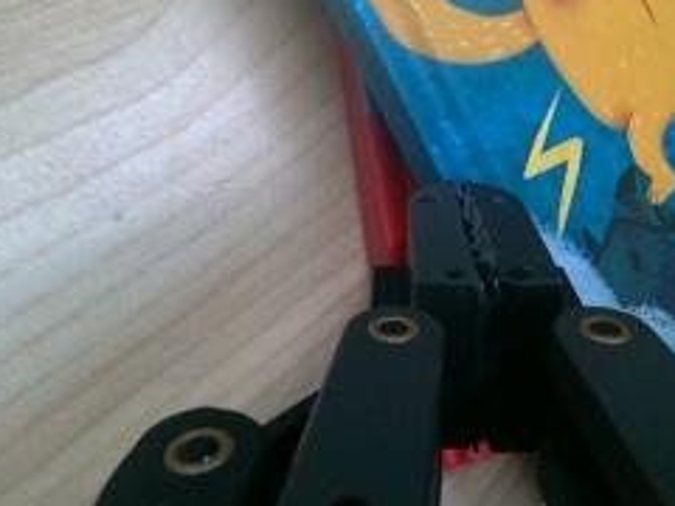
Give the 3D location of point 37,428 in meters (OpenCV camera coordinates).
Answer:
(-0.048, 0.028, 0.105)

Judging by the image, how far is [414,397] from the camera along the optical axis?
6.3cm

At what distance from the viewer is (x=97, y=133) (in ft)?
0.379

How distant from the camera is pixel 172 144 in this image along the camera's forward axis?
120mm

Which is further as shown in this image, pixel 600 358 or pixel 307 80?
pixel 307 80

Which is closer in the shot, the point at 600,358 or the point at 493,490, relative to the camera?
the point at 600,358

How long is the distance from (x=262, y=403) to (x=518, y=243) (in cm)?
5.8

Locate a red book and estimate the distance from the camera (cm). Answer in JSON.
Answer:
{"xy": [375, 189], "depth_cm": 11.9}

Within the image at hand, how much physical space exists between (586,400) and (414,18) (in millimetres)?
78

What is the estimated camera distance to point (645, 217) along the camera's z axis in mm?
128

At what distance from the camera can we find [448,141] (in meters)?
0.110

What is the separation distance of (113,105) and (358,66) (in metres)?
0.046

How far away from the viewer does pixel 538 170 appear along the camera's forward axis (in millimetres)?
118

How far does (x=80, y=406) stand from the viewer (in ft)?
0.351

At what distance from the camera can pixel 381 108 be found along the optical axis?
11.5 cm

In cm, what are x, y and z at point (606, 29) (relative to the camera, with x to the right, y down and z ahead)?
(6.3, -5.2, 13.4)

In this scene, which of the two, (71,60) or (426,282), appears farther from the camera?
(71,60)

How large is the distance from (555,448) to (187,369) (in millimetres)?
66
